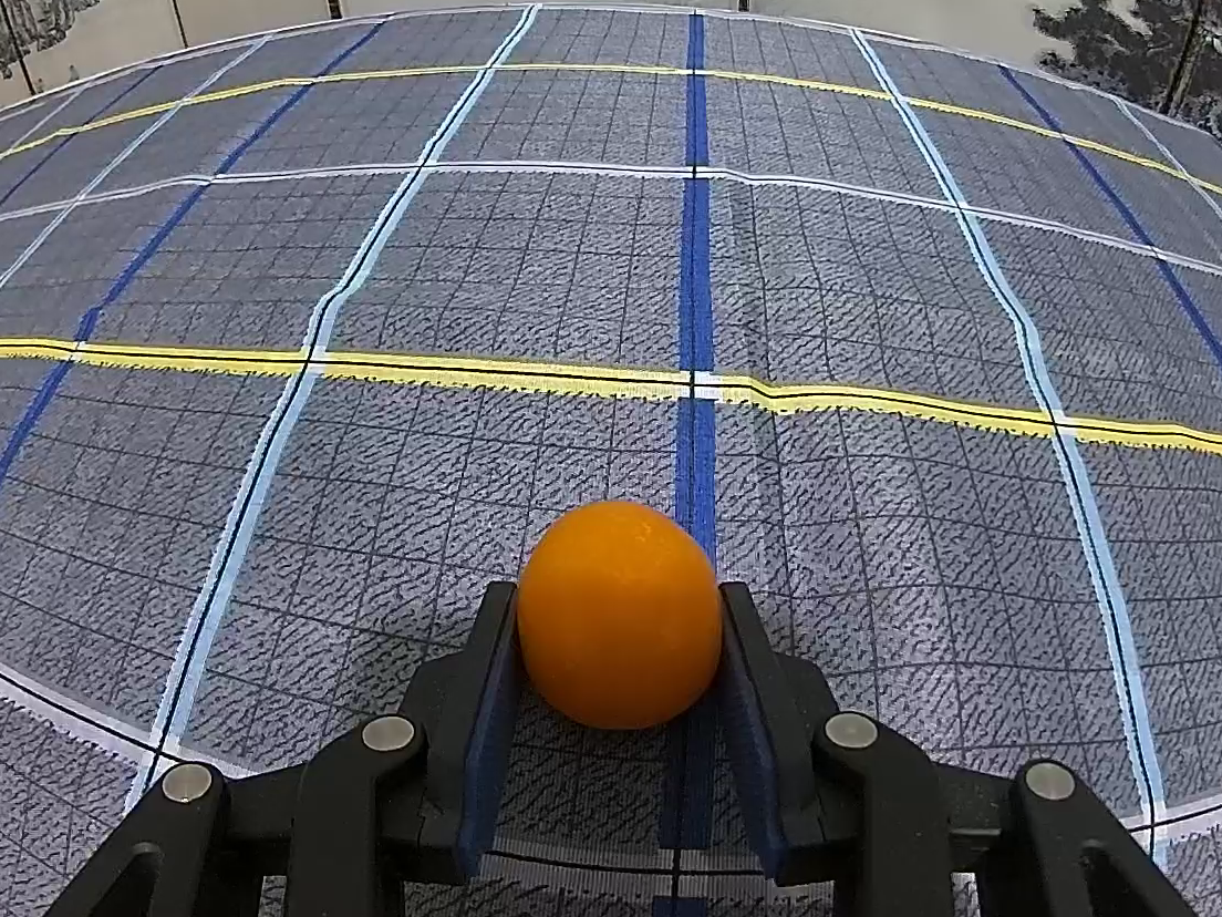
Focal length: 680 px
The smooth orange fruit — depth? 9.6 centimeters
From this photo, how wide is the smooth orange fruit? 3.1 centimeters
